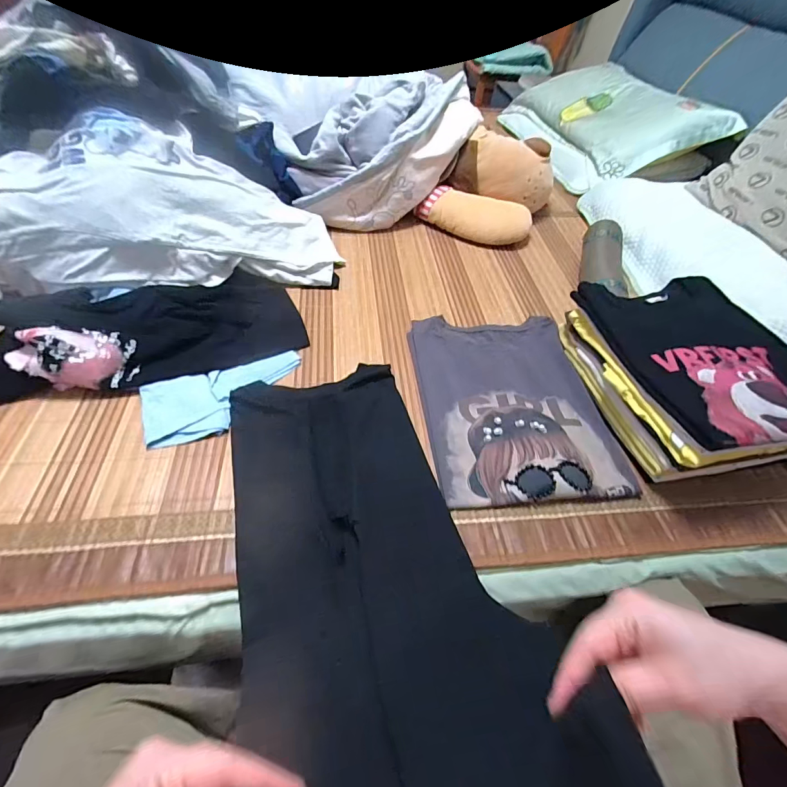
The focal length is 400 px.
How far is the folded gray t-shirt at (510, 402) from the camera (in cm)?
63.9
